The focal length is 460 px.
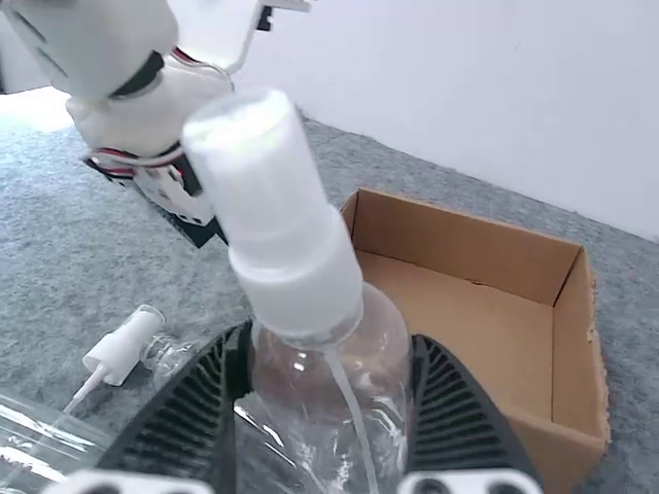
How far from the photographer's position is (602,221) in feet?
1.39

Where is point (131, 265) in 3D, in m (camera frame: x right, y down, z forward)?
(-0.143, 0.012, 0.320)

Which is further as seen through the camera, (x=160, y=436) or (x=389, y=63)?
(x=389, y=63)

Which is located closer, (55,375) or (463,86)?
(55,375)

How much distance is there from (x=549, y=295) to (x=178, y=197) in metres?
0.25

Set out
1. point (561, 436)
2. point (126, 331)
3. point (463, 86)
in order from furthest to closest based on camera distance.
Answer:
point (463, 86) → point (126, 331) → point (561, 436)

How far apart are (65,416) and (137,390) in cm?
3.4

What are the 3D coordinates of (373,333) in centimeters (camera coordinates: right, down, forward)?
(0.8, 2.1, 11.0)

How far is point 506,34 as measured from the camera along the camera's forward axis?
403 millimetres

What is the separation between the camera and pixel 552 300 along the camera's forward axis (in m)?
0.32

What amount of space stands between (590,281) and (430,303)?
0.10m

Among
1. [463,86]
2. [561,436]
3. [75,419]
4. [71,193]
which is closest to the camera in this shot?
[561,436]

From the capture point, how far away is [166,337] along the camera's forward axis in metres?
0.27

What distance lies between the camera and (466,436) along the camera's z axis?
8.7 centimetres

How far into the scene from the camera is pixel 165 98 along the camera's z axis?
16.3 centimetres

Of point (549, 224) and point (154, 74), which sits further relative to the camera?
point (549, 224)

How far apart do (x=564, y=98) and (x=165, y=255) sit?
35.1cm

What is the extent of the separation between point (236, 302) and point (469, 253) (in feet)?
0.53

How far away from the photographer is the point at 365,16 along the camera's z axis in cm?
47.2

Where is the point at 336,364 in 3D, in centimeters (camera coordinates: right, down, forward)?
(-0.1, 2.7, 10.7)

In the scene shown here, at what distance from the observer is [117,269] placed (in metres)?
0.32

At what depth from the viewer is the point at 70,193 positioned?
385 millimetres

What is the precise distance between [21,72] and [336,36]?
858mm
